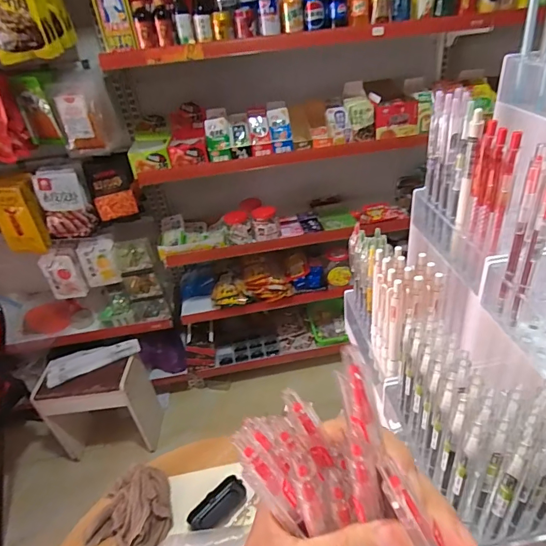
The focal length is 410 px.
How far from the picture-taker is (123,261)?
1.520m

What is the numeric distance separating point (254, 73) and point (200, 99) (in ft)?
0.711

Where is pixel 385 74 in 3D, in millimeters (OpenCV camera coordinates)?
(426, -745, 1540)

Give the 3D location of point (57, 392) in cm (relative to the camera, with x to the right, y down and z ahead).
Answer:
(-68.7, 38.4, 135.6)

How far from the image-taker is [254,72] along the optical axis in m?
1.499

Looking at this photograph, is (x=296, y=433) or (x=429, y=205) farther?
(x=429, y=205)

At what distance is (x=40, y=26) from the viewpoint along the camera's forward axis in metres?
1.147

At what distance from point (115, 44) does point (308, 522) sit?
137.6cm

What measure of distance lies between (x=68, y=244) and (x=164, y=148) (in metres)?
0.509

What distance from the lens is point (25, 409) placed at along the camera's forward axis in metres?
1.637

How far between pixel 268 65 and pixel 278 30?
0.278m

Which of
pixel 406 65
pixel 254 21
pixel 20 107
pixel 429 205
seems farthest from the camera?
pixel 406 65

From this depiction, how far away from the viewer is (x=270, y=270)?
1754 millimetres

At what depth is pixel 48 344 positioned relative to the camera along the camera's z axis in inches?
64.04

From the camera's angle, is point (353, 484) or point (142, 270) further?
point (142, 270)

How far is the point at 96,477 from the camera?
5.150 ft

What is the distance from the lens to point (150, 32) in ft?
3.930

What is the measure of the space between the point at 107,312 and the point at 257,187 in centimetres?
78.0

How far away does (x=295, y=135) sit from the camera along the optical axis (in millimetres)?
1477

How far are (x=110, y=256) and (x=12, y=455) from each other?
85.6 cm

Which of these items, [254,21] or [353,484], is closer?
[353,484]

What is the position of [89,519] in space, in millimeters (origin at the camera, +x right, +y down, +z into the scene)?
(-325, 438, 745)

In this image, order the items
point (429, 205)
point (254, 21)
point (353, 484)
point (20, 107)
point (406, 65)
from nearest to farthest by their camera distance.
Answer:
point (353, 484), point (429, 205), point (254, 21), point (20, 107), point (406, 65)
